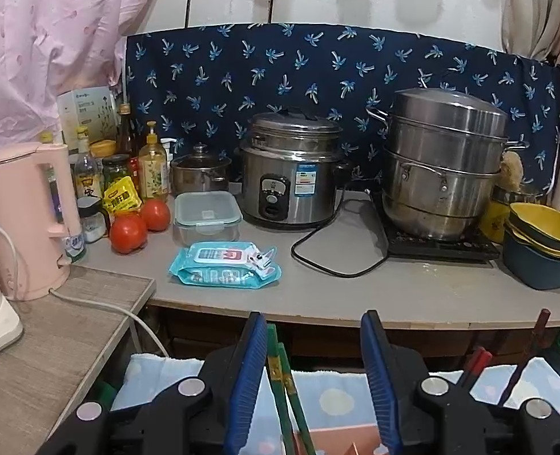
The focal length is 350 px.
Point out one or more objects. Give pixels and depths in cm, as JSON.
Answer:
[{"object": "pink kettle", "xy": [26, 212], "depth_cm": 45.1}, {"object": "steel steamer pot", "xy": [445, 172], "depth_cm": 65.9}, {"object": "rice cooker", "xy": [291, 189], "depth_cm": 79.2}, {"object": "desk", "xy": [425, 298], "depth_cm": 61.1}]

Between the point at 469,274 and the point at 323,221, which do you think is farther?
the point at 323,221

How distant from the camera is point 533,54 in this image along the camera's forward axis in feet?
2.72

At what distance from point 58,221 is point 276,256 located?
0.44 meters

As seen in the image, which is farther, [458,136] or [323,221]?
[323,221]

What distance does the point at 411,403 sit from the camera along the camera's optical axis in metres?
0.07

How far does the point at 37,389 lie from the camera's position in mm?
331

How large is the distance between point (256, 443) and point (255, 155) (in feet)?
1.99

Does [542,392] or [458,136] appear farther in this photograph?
[458,136]

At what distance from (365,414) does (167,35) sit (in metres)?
1.10

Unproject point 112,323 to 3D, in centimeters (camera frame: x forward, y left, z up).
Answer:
(46.6, 25.1, -14.0)

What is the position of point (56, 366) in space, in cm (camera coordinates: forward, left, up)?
(37.2, 30.2, -18.2)

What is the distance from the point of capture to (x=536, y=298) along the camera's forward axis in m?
0.60

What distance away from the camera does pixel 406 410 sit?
69 mm

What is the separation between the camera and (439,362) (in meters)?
0.75

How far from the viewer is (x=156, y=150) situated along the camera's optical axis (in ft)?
3.02

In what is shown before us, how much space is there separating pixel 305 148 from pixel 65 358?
0.63m

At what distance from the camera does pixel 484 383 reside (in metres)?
0.44
